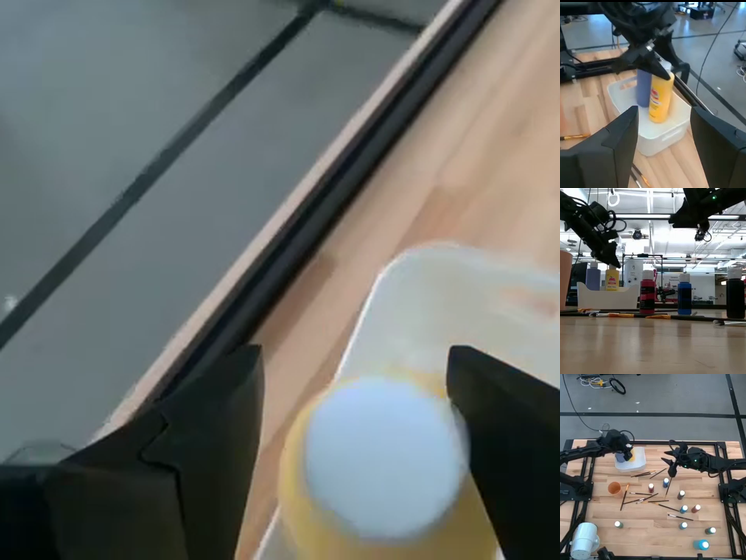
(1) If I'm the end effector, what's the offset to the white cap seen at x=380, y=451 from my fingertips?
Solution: Move 1 mm right, 1 mm down and 25 mm back.
